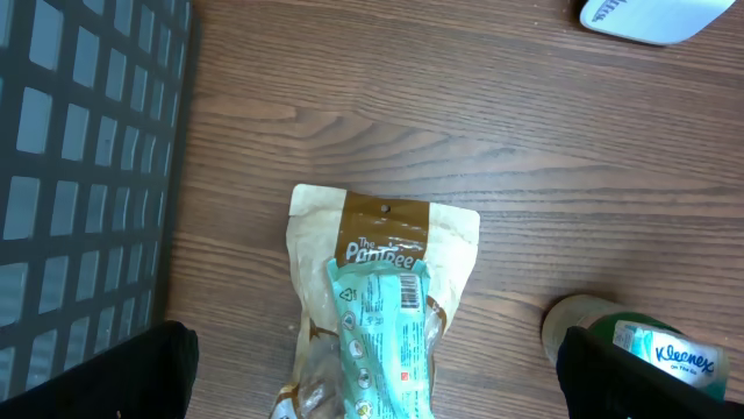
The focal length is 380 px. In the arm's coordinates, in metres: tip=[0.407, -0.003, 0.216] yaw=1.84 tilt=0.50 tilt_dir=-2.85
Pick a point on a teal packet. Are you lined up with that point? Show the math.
Teal packet: pixel (380, 290)
Where the gripper would land: (373, 266)
Offset right in the picture ≈ 0.005 m
Offset up in the picture ≈ -0.016 m
Picture right, in the arm's axes = (cos(yaw), sin(yaw)) = (cos(1.84), sin(1.84)) = (-0.266, 0.964)
Picture up, in the arm's axes = (-sin(yaw), cos(yaw)) = (-0.964, -0.266)
Move = offset right · picture right + offset up · picture up = 0.005 · (-0.266, 0.964) + (-0.016) · (-0.964, -0.266) = (0.014, 0.009) m
Goal = tip + move = (0.407, -0.003) + (0.014, 0.009) = (0.421, 0.006) m
Distance to move = √(0.014² + 0.009²) = 0.017 m
Lined up (within 0.02 m)? 0.017 < 0.02, so yes
